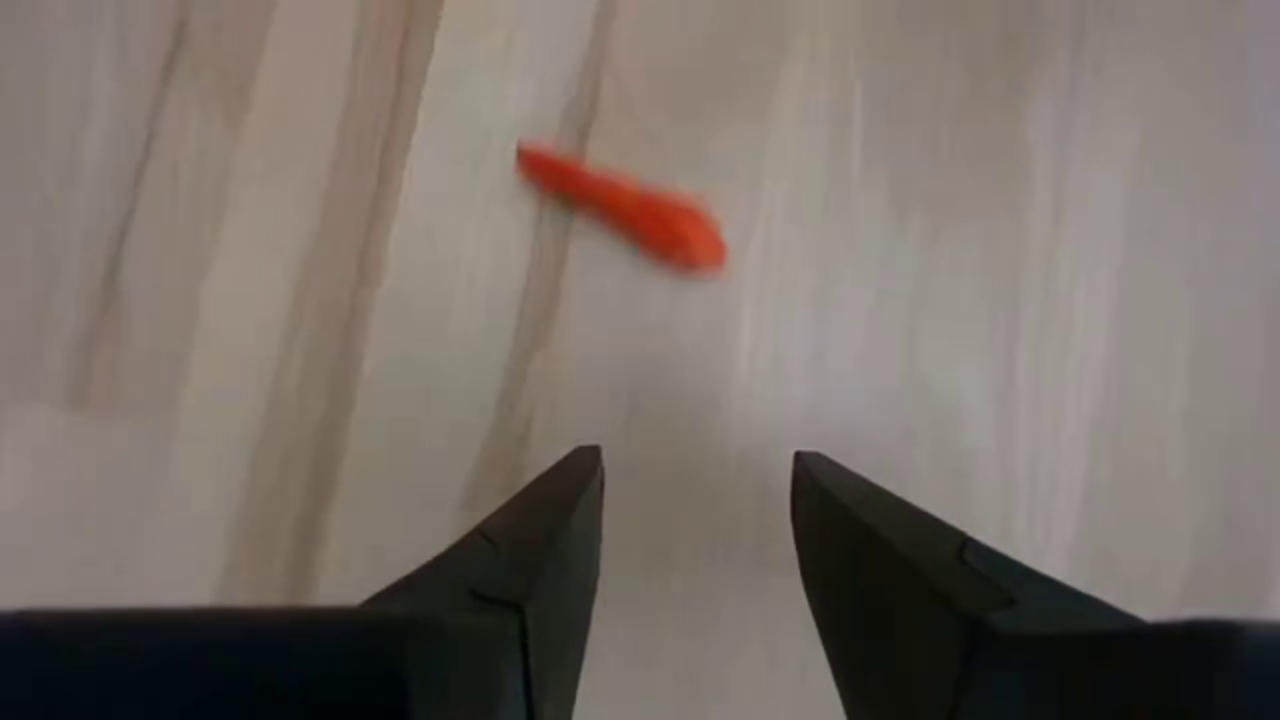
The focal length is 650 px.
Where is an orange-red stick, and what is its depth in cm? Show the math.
Position in the image: (665, 221)
Edge pixels: (521, 167), (725, 249)
Size in pixels = √((725 − 521)² + (249 − 167)²) = 220 px
Actual size ≈ 5.8 cm
Distance from the camera = focal length × actual size / size in pixels = 650 × 5.8 / 220 = 17.1 cm
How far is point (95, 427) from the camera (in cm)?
16.9
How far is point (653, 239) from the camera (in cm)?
16.2
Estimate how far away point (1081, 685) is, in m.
0.047
